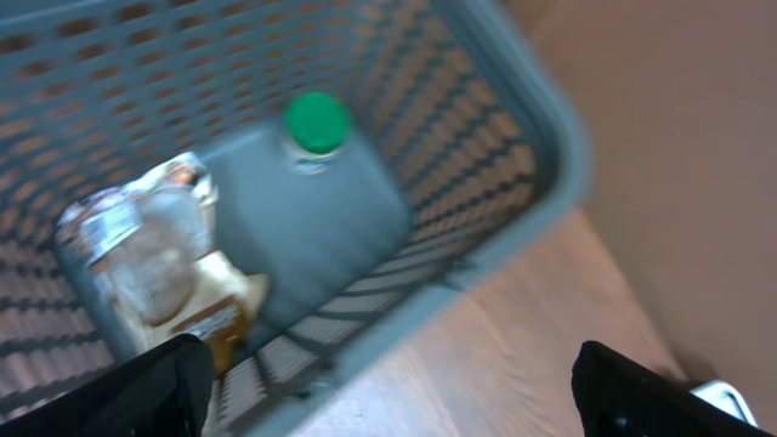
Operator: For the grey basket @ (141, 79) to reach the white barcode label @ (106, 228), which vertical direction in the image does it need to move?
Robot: down
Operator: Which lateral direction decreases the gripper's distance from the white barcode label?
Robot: left
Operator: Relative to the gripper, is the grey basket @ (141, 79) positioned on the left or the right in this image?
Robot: left
